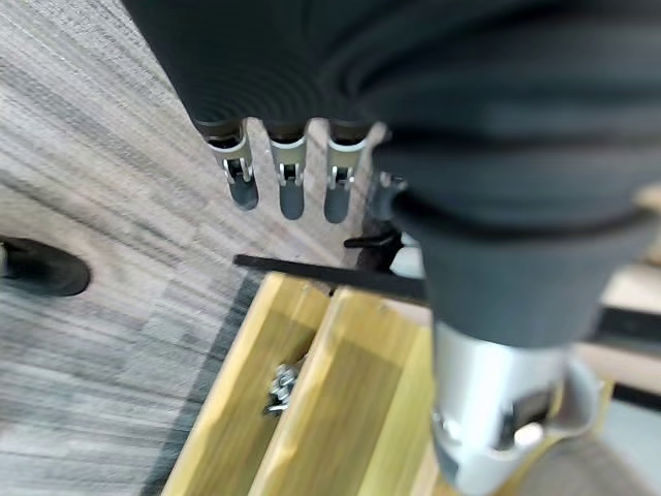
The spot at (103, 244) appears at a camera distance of 0.493 meters.
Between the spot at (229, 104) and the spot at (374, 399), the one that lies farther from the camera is the spot at (374, 399).
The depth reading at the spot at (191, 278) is 0.582 meters.
